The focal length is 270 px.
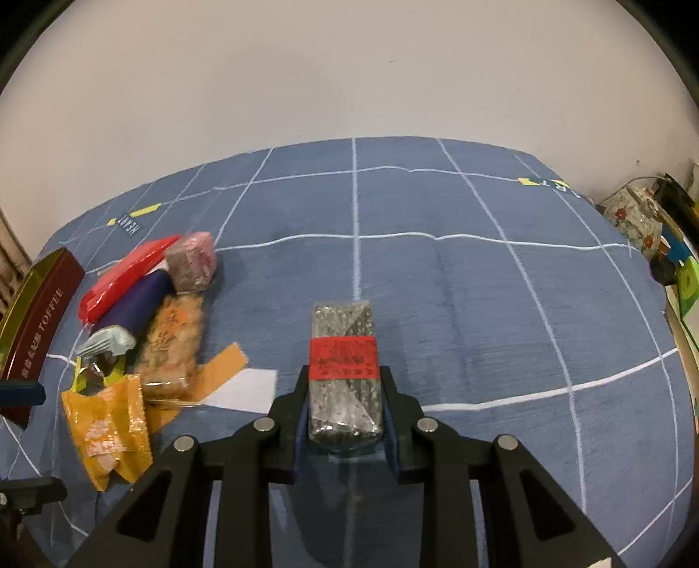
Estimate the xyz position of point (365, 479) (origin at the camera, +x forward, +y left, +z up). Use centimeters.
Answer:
(9.9, -0.9, -7.8)

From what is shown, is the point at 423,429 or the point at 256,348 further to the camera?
the point at 256,348

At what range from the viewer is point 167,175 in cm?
38.3

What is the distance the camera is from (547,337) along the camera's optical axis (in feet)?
0.43

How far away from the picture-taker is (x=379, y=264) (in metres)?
0.18

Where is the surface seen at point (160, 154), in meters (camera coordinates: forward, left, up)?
(0.349, 0.338, 0.270)

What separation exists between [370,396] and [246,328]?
0.316 feet

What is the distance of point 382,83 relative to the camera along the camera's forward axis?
283 mm

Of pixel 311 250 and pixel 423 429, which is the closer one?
pixel 423 429

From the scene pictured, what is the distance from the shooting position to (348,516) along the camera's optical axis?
0.289ft

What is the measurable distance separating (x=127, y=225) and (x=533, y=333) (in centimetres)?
47.8

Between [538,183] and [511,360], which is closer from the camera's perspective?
[511,360]

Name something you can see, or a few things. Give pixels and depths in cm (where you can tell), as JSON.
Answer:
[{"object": "red band", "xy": [344, 358]}, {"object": "blue checked cloth", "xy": [481, 284], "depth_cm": 16.0}]

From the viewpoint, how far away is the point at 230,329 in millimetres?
156

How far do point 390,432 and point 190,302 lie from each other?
0.466 ft

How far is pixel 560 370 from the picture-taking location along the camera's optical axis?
0.12 m

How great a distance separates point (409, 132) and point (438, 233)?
0.25 m

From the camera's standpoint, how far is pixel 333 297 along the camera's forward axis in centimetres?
16.4
